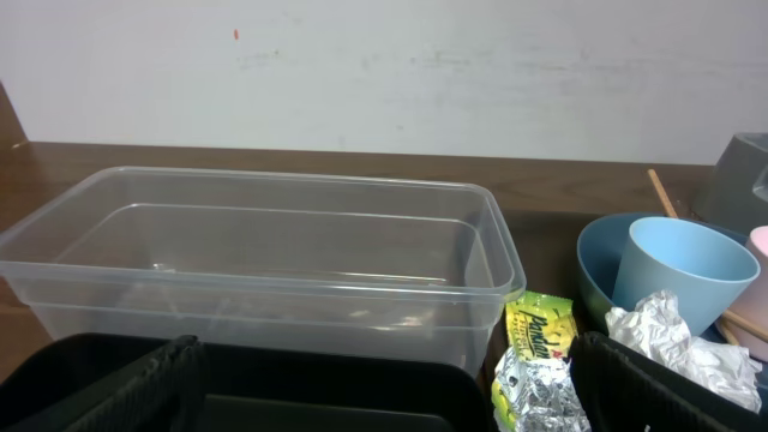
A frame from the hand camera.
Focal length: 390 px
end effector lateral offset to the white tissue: Right: 15.9 cm.
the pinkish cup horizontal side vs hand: Right.
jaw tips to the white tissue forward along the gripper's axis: 10.8 cm.
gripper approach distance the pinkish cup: 15.1 cm.
